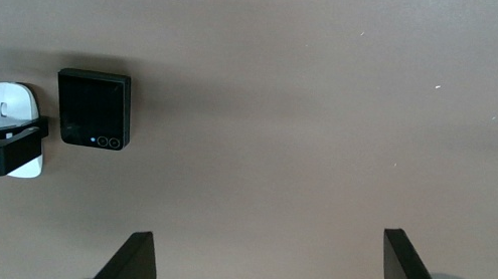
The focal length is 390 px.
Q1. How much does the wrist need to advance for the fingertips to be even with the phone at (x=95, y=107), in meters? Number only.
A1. 0.255

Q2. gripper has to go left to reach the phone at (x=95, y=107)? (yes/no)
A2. yes

